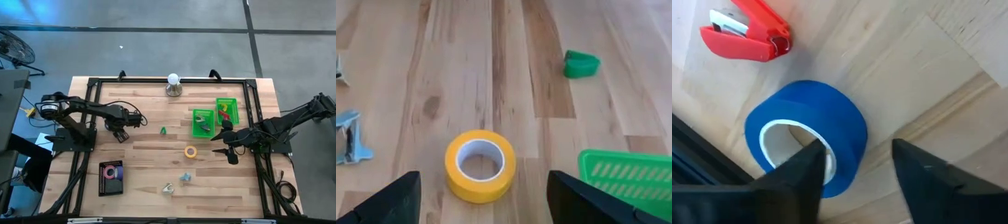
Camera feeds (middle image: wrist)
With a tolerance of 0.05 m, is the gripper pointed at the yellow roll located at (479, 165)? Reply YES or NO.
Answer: NO
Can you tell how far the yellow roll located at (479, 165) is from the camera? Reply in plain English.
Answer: From where the picture was taken, the yellow roll located at (479, 165) is about 0.284 m away.
